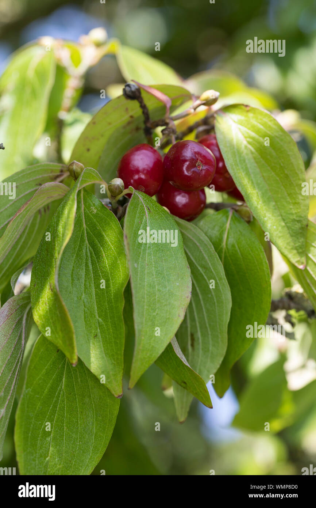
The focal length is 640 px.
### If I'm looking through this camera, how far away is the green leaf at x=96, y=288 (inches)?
6.5

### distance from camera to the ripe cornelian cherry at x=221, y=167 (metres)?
0.204

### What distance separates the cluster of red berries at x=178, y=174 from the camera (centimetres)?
18.3

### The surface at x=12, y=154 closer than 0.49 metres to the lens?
Yes.

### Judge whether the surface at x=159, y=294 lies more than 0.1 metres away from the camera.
Yes.

